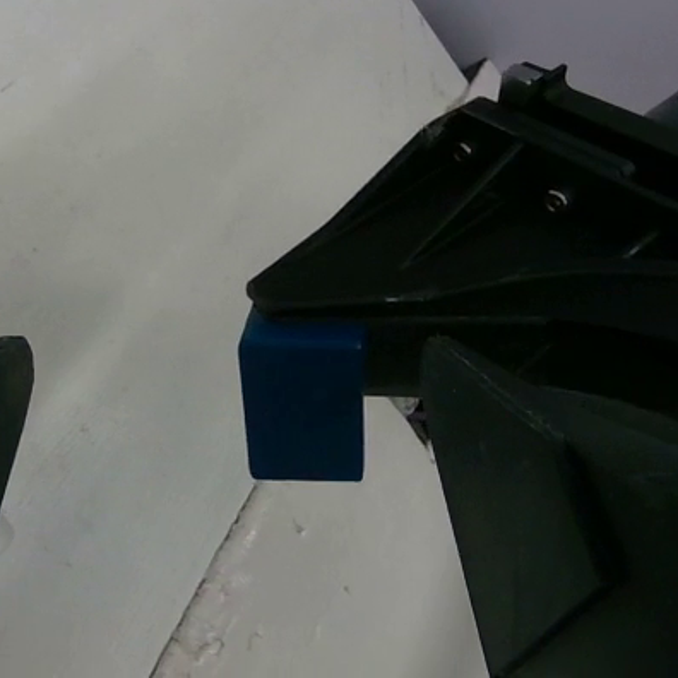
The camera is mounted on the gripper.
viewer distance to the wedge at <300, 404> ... 161 millimetres
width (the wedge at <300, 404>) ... 28 millimetres
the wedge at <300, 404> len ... 40 millimetres
